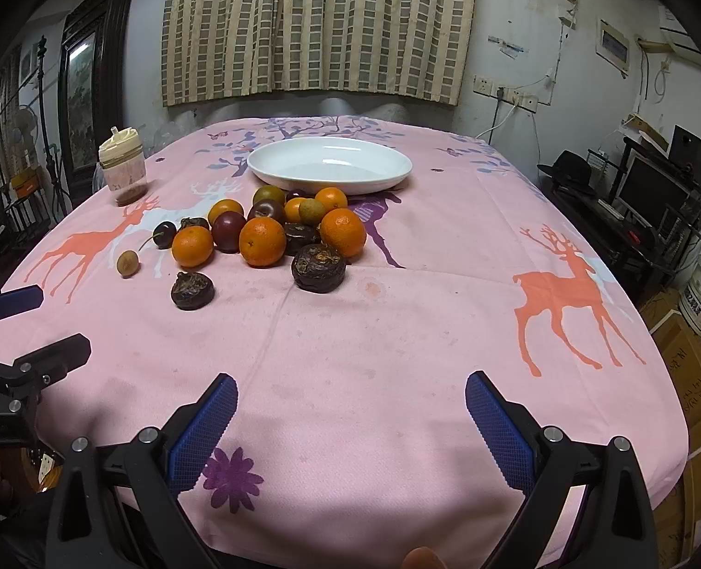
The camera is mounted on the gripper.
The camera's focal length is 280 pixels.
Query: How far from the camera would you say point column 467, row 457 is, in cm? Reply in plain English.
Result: The estimated depth of point column 467, row 457 from the camera is 12.2 cm.
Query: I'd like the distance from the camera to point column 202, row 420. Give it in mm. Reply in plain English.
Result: In this image, the depth of point column 202, row 420 is roughly 75 mm.
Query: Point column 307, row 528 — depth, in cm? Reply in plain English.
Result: Along the camera's viewing axis, point column 307, row 528 is 9.2 cm out.
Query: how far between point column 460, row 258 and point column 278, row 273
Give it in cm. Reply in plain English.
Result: Measured point to point, point column 460, row 258 and point column 278, row 273 are 17.8 cm apart.
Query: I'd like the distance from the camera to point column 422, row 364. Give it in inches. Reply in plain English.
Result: Point column 422, row 364 sits 6.9 in from the camera.
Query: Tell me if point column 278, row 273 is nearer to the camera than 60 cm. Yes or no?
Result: yes
